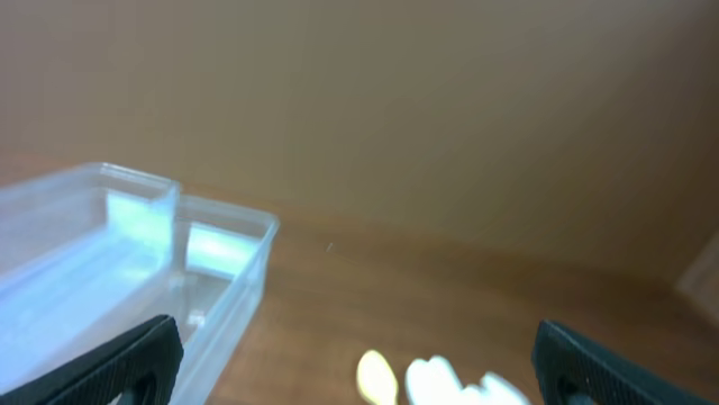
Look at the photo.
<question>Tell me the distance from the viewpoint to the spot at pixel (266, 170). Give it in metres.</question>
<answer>0.633 m.</answer>
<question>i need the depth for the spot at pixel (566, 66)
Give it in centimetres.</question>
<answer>51.5 cm.</answer>
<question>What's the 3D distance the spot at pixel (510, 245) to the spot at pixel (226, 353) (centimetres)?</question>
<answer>50.1 cm.</answer>
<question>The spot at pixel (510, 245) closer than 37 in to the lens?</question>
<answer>Yes.</answer>
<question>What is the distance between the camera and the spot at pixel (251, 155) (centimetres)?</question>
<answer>62.5 cm.</answer>
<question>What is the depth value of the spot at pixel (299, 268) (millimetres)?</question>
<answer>497 mm.</answer>
